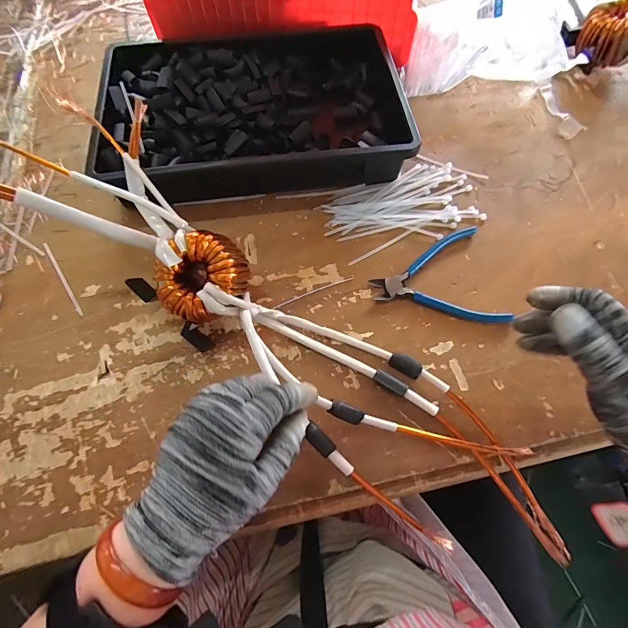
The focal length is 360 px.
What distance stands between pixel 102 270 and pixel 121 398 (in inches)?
6.07

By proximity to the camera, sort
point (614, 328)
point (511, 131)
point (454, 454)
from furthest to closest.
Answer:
point (511, 131) → point (454, 454) → point (614, 328)

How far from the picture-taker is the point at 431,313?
1.282ft

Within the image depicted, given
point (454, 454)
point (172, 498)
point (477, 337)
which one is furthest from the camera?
point (477, 337)

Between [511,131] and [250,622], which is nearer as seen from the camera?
[250,622]

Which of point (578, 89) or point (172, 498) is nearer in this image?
point (172, 498)

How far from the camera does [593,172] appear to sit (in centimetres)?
47.0

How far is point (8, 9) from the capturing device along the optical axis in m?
0.619

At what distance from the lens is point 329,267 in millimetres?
414

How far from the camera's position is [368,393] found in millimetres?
355

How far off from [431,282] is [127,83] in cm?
45.9

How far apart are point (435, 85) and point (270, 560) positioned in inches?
26.20

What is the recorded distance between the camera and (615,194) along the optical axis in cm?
45.5

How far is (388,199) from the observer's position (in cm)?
45.1

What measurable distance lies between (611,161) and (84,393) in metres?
0.690

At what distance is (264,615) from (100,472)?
0.214 meters

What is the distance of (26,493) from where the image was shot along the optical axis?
1.038 ft

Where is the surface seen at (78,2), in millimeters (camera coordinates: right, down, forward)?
(-407, -538, 629)

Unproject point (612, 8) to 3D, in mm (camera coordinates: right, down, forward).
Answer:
(427, -437, 519)

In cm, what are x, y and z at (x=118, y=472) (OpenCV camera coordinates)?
(-17.4, 14.2, 32.4)

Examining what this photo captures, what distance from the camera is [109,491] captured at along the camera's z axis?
1.044ft

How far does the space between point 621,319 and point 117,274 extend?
1.532 ft

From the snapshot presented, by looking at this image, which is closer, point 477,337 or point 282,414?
point 282,414
